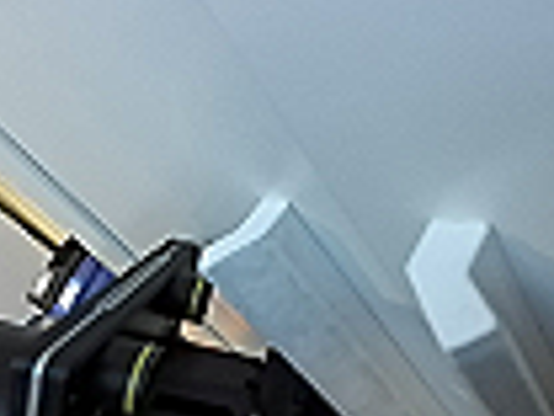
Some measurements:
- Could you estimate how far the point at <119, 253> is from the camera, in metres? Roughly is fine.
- roughly 0.41 m
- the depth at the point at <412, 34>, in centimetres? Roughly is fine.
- roughly 7 cm
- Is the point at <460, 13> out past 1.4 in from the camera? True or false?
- true
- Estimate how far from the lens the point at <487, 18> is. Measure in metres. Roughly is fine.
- roughly 0.06 m
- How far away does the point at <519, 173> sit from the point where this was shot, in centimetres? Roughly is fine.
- roughly 8 cm
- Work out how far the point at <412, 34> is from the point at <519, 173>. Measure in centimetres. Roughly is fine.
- roughly 3 cm
